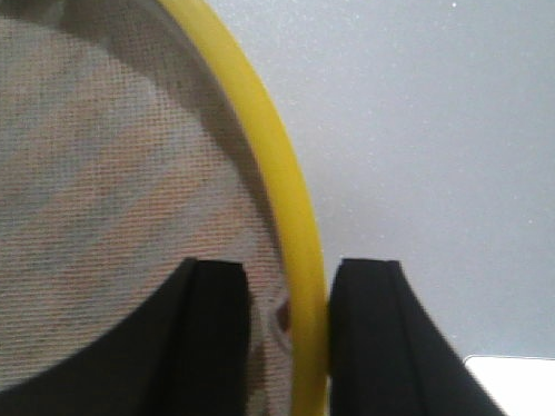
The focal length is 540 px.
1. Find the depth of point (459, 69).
The depth is 7 in.
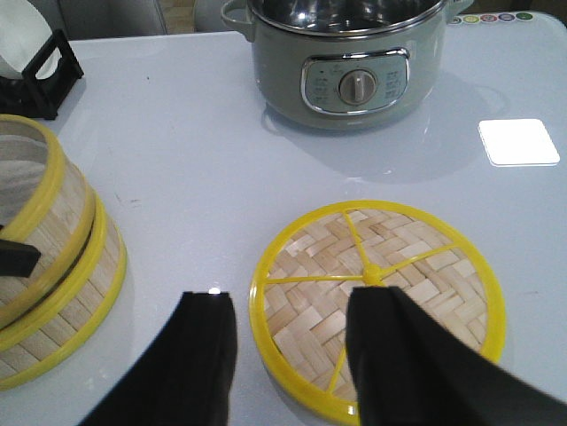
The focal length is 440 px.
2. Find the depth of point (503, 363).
The depth is 14 in.
